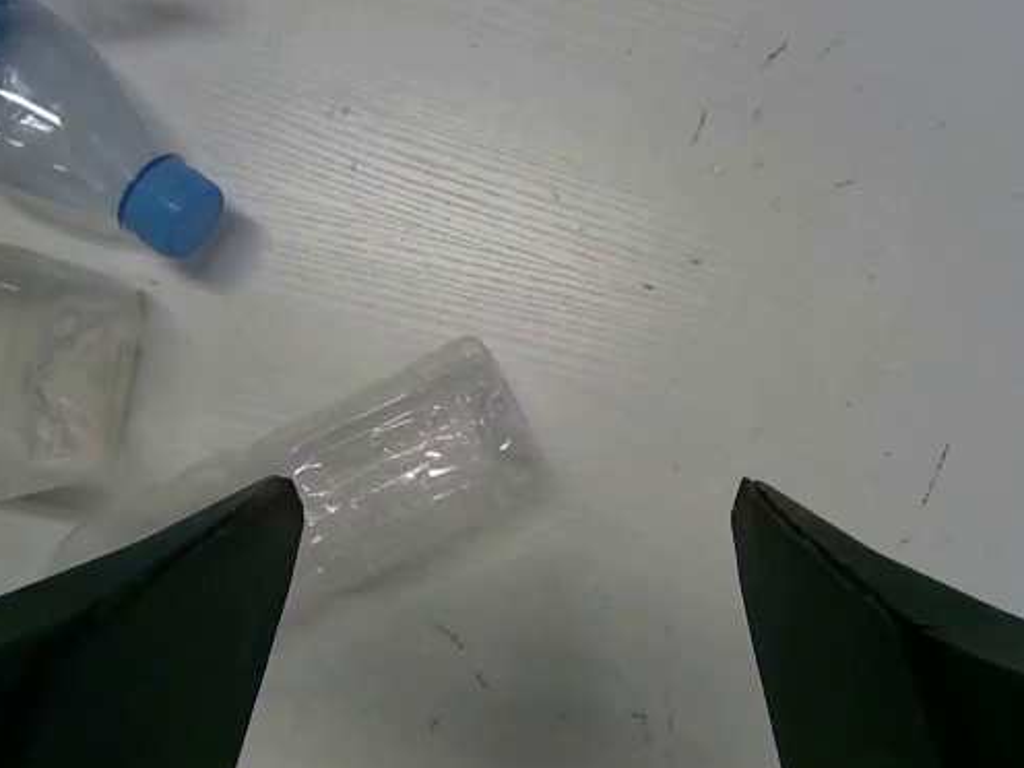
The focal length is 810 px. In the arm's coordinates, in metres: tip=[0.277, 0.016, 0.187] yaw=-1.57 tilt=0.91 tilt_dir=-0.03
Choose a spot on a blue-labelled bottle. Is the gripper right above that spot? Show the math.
Blue-labelled bottle: pixel (1, 93)
Where the gripper would land: (512, 456)
Error right in the image ≈ -0.179 m
Error up in the image ≈ 0.124 m
Image right, in the arm's axes = (cos(yaw), sin(yaw)) = (cos(-1.57), sin(-1.57)) = (0.001, -1.000)
Image up, in the arm's axes = (-sin(yaw), cos(yaw)) = (1.000, 0.001)
Move = error right × image right + error up × image up = -0.179 × (0.001, -1.000) + 0.124 × (1.000, 0.001) = (0.124, 0.179) m
Goal = tip + move = (0.277, 0.016) + (0.124, 0.179) = (0.401, 0.195) m
Distance to move = √(0.124² + 0.179²) = 0.218 m
Lined up (within 0.02 m)? 0.218 ≥ 0.02, so no
